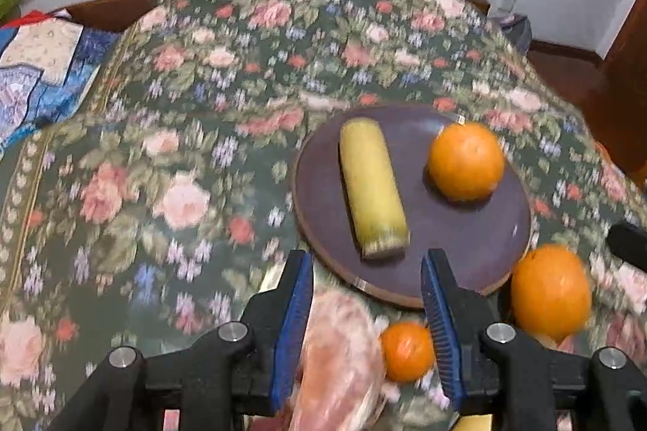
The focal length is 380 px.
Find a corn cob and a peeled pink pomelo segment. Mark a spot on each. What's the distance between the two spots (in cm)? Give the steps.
Corn cob: at (374, 205), depth ≈ 25.5 cm
Peeled pink pomelo segment: at (343, 369), depth ≈ 17.2 cm
Offset across the image ≈ 7.8 cm
Depth offset = 25.5 − 17.2 = 8.3 cm
Total distance = √(offset across the image² + depth offset²) = √(7.8² + 8.3²) = 11.4 cm
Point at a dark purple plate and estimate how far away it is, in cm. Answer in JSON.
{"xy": [484, 239], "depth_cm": 28.0}
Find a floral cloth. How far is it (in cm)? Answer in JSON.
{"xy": [134, 222], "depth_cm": 22.3}
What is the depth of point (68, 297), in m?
0.183
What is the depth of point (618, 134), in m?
1.664
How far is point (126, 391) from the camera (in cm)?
5.1
